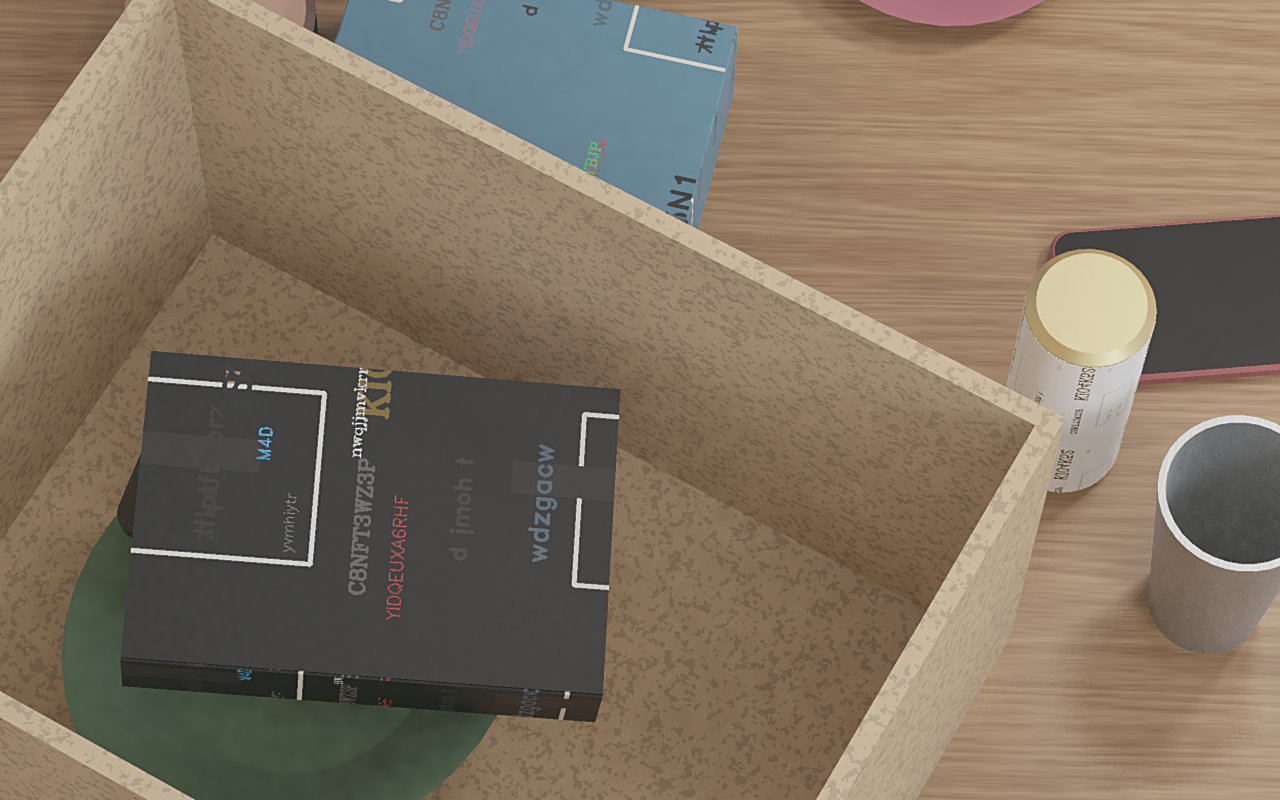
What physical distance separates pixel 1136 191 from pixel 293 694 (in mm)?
476

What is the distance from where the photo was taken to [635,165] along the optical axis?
1.814 m

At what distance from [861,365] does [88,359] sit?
358 mm

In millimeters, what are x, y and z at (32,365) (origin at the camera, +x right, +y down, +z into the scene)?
(-248, -14, 1731)

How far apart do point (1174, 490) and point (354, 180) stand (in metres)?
0.359

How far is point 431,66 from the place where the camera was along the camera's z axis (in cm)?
183.3

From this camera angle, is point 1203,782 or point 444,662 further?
point 1203,782

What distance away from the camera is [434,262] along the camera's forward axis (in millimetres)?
1760

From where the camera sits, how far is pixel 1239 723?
1.775m

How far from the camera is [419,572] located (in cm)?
163.3

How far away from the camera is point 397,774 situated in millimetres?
1671

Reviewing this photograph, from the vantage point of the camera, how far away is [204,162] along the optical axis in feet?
5.904

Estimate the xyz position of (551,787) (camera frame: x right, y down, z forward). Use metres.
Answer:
(-0.037, 0.161, 1.756)

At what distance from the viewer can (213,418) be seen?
164.7cm

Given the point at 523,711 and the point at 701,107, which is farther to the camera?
the point at 701,107

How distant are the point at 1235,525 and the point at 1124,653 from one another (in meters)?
0.071

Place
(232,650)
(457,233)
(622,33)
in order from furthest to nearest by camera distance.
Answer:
(622,33) > (457,233) > (232,650)
